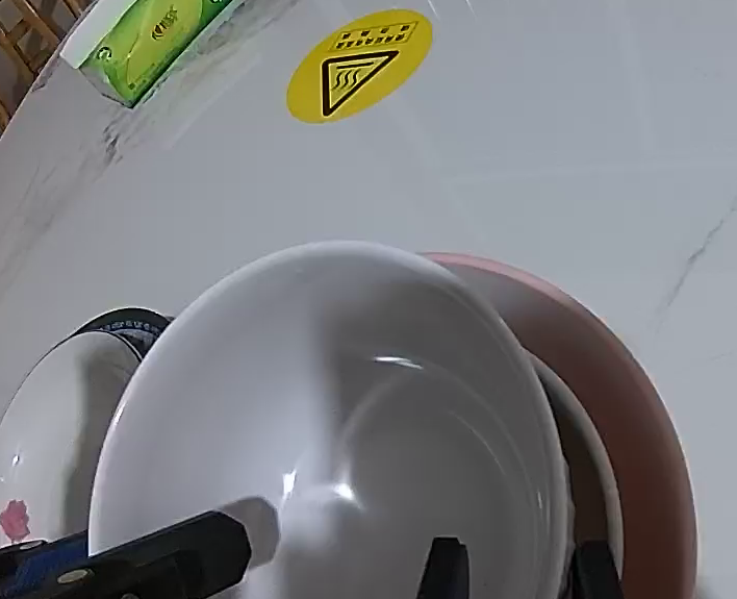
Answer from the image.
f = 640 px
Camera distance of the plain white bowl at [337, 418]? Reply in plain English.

Roughly 17.0 centimeters from the viewpoint.

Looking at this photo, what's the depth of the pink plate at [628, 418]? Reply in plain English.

Close to 12.3 centimeters.

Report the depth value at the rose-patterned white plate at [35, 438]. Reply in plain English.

Roughly 32.2 centimeters.

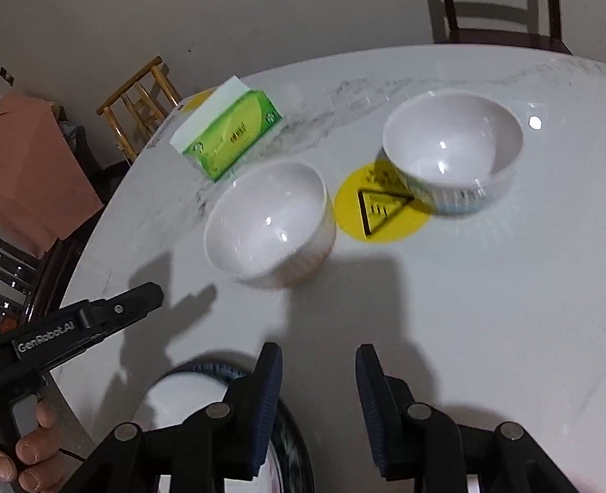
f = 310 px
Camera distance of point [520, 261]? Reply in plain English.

Roughly 19.6 centimeters from the viewpoint.

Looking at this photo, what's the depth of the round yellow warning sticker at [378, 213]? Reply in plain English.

Close to 27.5 centimeters.

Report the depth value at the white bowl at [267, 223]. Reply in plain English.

Roughly 31.2 centimeters.

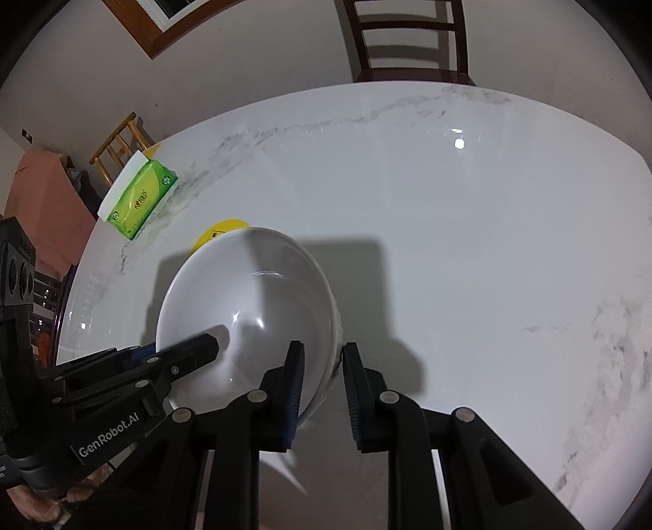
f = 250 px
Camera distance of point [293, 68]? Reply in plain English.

Roughly 69.0 centimeters from the viewpoint.

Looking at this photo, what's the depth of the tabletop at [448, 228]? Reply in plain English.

Close to 18.0 centimeters.

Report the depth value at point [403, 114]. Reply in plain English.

Roughly 24.3 centimeters.

